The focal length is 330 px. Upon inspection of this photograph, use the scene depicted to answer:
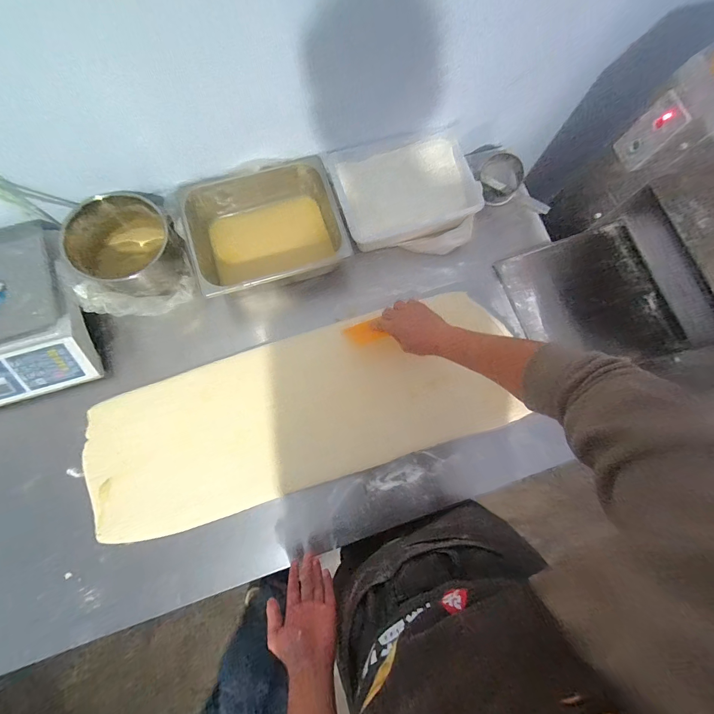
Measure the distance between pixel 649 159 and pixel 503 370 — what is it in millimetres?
604

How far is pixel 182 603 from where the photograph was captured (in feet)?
2.25

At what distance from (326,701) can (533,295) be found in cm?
86.5

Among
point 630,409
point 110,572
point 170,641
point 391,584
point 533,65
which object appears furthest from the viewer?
point 533,65

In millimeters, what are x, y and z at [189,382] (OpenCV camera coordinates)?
(-370, 55, 727)

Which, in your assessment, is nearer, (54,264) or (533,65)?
(54,264)

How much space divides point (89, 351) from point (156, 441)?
0.23 meters

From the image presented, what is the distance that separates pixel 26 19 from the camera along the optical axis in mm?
529

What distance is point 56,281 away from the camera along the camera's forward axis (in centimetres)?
65.8

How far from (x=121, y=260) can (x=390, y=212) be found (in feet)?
2.05

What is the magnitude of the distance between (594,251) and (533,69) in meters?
0.56

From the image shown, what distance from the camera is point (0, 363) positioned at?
64.0cm

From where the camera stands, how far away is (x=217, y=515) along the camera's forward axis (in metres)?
0.69

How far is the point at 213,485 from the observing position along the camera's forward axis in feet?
2.33

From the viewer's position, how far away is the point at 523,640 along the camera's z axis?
0.809 feet

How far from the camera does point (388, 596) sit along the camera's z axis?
0.45 m

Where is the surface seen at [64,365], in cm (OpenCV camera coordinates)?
(-59.3, 1.7, 66.8)

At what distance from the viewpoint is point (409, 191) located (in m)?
0.79

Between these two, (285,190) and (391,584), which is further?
(285,190)

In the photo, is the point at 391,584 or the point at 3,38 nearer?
the point at 391,584

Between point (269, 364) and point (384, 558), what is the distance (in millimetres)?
443

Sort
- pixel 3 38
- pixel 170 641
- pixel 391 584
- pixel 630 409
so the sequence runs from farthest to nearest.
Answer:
pixel 170 641
pixel 3 38
pixel 391 584
pixel 630 409

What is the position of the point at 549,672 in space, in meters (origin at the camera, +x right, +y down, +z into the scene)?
(0.125, 0.204, 0.214)
